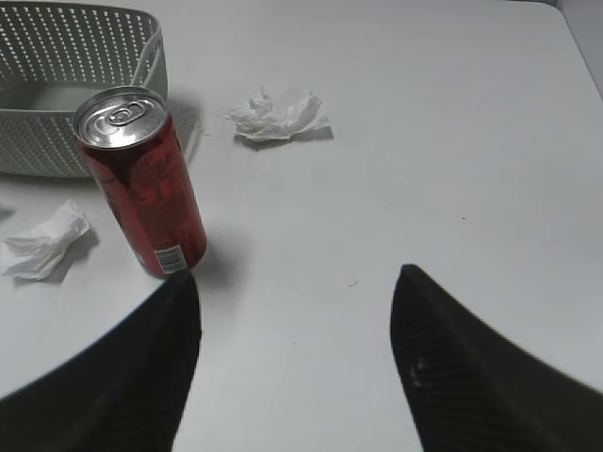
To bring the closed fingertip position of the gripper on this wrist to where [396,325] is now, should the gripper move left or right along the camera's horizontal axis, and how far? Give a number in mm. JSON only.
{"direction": "right", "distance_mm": 24}

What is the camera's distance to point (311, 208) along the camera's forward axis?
0.399 metres

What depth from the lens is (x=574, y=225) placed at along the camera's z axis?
387 mm

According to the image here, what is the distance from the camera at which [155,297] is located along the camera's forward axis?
0.101 meters

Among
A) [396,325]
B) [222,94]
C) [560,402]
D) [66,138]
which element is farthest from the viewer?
[222,94]

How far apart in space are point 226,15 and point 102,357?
1.902ft

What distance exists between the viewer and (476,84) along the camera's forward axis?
0.502 meters

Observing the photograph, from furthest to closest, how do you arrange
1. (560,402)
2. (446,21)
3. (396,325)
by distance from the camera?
(446,21) > (396,325) > (560,402)

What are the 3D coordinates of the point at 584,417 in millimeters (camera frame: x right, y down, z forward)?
(36, 27, 60)

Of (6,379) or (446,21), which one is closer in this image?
(6,379)

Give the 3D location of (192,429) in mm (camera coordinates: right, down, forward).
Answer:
(-69, 138, 291)

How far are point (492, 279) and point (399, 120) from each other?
0.188 m

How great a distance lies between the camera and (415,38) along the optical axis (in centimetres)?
55.6

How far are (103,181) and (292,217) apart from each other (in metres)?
0.164

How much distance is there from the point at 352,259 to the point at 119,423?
306mm

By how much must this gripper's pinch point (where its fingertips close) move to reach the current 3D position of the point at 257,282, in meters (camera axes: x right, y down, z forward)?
(-0.034, 0.031, 0.234)

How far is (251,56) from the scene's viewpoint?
1.753 feet

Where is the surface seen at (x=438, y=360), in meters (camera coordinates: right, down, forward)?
(0.026, 0.029, 0.090)

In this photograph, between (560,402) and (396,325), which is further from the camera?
(396,325)

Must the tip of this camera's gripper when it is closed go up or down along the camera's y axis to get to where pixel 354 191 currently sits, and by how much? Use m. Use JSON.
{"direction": "up", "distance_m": 0.041}

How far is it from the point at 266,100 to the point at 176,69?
14.9cm

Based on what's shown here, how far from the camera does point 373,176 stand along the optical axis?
421mm

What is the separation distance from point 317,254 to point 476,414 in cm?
29.8

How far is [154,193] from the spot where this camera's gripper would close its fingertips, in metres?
0.187

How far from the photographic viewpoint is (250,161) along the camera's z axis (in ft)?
1.421

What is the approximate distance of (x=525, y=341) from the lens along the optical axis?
0.326 metres
